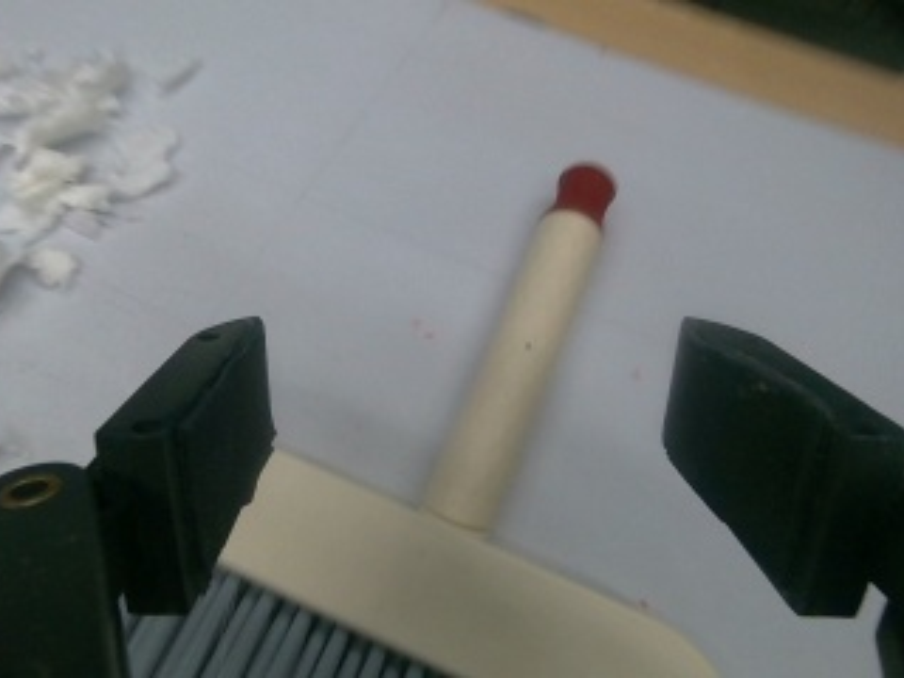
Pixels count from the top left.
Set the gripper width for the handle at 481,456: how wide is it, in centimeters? 2.1 centimeters.
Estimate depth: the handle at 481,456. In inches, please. 7.3 inches.
